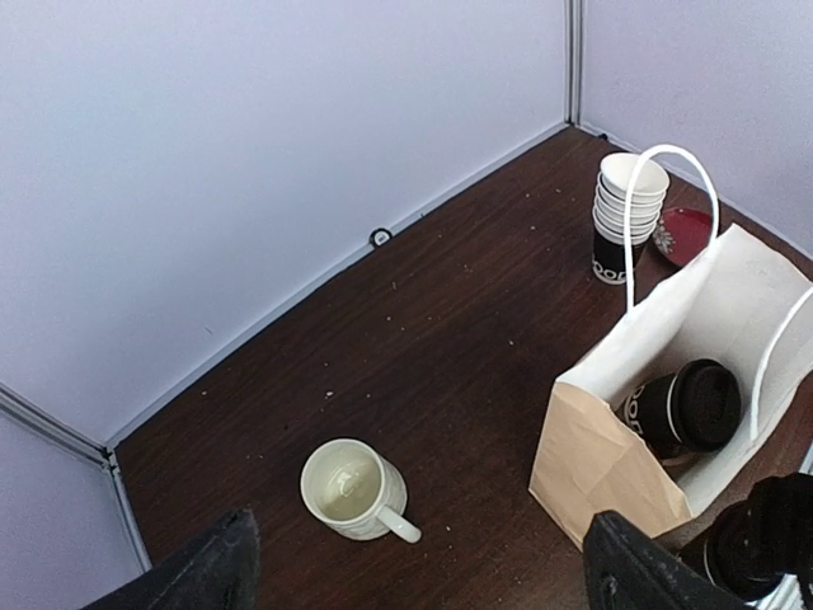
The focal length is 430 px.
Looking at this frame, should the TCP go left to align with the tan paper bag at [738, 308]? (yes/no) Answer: no
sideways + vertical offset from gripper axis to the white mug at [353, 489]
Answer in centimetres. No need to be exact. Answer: In the end effector's frame, pointing the fingers straight at the white mug at [353, 489] calls for a shift of 8 cm to the left and 30 cm down.
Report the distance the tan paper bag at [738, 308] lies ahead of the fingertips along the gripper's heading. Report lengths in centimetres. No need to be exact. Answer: 22 cm from the fingertips.
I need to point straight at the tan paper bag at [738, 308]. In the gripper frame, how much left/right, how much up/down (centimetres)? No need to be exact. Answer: Shift 28 cm to the right and 3 cm down.
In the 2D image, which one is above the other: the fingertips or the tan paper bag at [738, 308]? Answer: The tan paper bag at [738, 308] appears above the fingertips in the 2D image.
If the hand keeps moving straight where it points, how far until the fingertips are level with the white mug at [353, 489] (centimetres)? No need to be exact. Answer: That'd be 29 cm.
